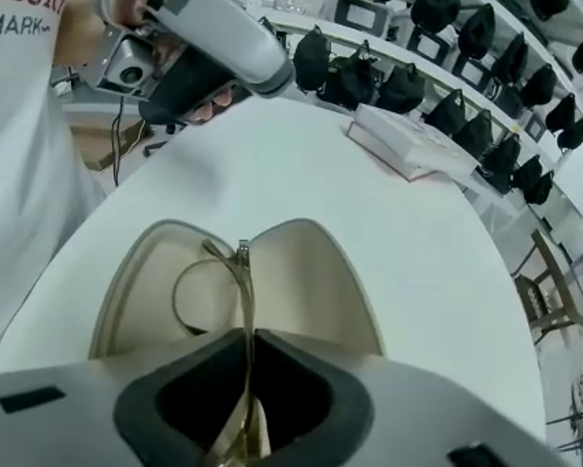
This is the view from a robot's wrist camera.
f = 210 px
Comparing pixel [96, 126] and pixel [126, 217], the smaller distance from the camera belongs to pixel [126, 217].
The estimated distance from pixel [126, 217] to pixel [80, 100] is 289 cm.
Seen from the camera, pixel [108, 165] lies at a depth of 109 cm.
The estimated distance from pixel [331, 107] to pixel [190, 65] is 94 cm.
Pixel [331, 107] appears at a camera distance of 88 cm.
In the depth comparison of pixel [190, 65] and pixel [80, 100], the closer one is pixel [190, 65].
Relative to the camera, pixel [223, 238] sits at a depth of 18 cm.
